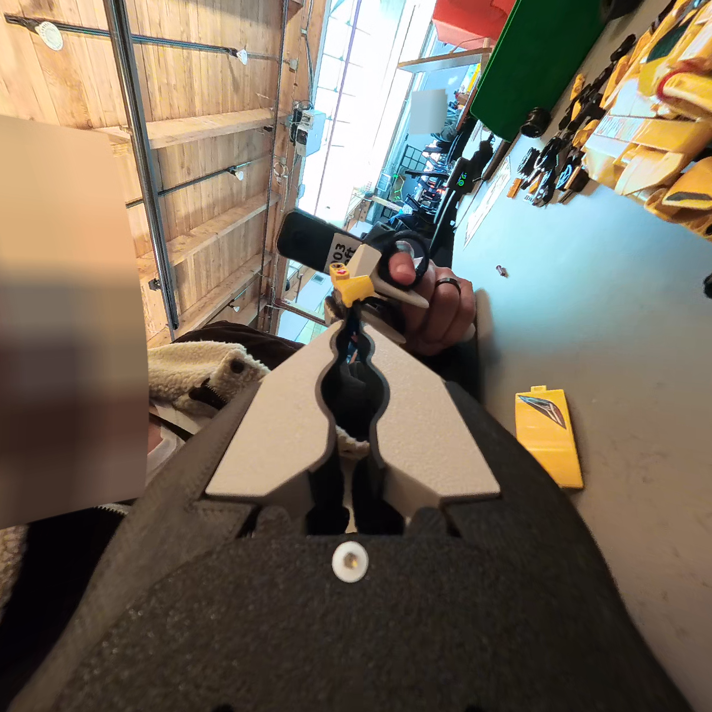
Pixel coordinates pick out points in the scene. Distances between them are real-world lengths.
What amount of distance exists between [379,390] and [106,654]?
0.249ft

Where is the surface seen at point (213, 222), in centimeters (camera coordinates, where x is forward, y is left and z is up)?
(428.7, 204.6, 191.9)

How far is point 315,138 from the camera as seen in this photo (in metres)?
4.39

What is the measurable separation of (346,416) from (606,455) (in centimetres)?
25.5

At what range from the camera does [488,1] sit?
708 mm

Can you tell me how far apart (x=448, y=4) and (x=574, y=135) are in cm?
77.9

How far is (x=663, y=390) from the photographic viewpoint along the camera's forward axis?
11.8cm

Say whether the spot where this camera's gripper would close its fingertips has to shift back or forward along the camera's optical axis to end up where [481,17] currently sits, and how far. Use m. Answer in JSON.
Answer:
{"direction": "forward", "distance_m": 0.577}

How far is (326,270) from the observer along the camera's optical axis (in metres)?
0.30

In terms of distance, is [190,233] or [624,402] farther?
[190,233]

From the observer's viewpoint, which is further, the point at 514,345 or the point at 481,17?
the point at 481,17

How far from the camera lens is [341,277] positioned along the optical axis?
0.15m

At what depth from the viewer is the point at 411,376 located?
0.320 ft

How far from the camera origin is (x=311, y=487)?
0.07 meters

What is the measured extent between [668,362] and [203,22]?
181.15 inches

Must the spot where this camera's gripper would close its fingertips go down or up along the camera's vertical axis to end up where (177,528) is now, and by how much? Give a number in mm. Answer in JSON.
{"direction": "down", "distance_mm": 49}

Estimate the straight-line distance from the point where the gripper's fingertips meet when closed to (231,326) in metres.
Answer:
0.36

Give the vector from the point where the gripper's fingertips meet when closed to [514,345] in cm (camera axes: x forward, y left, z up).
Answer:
(8.9, -12.9, -0.7)

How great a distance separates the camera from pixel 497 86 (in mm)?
401

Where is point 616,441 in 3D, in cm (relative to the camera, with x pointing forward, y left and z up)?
(12.7, -11.0, -3.6)

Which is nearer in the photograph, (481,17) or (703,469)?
(703,469)

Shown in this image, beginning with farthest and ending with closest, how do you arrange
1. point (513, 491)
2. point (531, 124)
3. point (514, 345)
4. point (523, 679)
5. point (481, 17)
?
point (481, 17) → point (531, 124) → point (514, 345) → point (513, 491) → point (523, 679)

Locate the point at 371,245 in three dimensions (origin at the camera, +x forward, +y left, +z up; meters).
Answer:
(0.202, -0.011, 0.074)

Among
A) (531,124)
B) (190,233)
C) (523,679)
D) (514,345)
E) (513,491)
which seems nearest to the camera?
(523,679)

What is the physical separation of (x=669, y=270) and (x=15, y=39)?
3376mm

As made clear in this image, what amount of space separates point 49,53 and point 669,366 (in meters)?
3.51

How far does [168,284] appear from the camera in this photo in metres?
3.35
